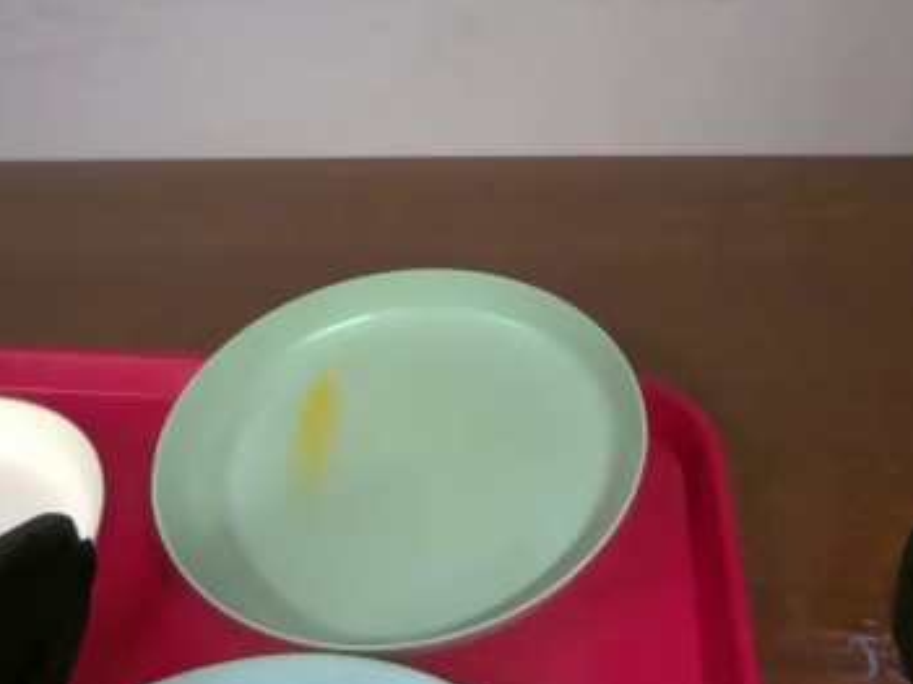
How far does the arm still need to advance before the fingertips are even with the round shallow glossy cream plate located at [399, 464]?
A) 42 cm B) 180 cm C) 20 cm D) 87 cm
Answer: C
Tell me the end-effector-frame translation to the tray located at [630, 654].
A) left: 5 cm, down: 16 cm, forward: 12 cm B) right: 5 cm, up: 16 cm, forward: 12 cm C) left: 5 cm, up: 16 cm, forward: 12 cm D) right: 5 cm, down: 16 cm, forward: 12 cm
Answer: D
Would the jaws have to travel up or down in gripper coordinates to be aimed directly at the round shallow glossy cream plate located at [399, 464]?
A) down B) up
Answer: A
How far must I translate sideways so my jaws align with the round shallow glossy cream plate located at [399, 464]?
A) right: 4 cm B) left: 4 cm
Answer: B
